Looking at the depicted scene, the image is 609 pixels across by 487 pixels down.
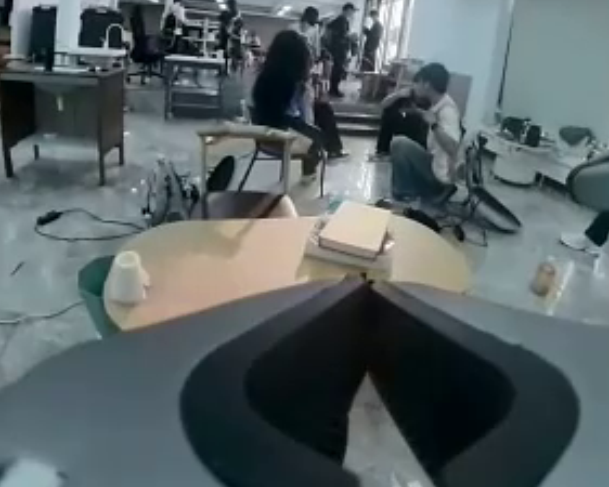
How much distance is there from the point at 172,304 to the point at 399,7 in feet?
17.91

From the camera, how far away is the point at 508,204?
2518mm

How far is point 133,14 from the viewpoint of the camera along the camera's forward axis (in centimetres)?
371.2

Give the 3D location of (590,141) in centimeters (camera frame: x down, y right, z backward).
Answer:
(-78.3, 279.1, -238.3)

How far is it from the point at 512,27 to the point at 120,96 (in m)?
4.43

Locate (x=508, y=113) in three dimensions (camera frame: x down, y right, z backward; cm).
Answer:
(-152.0, 261.2, -344.3)

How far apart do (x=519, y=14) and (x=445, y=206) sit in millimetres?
2944

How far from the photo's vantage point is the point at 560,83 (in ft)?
8.44

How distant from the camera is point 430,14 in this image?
4.00 m

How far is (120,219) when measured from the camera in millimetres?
1874

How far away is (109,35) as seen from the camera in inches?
131.83

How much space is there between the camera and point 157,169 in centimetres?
166.8

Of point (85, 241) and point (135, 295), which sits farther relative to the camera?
point (85, 241)

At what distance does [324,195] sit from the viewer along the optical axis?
2.40 m

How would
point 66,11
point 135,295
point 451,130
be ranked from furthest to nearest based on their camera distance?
1. point 66,11
2. point 451,130
3. point 135,295

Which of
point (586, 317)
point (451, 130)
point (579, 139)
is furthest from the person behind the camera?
point (579, 139)

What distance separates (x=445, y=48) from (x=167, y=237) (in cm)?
491.0

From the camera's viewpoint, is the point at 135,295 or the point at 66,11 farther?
the point at 66,11

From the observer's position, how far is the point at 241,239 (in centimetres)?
104.1

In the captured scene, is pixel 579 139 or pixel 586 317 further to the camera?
pixel 579 139

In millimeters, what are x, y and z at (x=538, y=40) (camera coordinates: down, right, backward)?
(-2190, 2731, -2663)

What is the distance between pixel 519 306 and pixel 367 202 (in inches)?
50.12

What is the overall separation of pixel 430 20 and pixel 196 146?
13.407ft
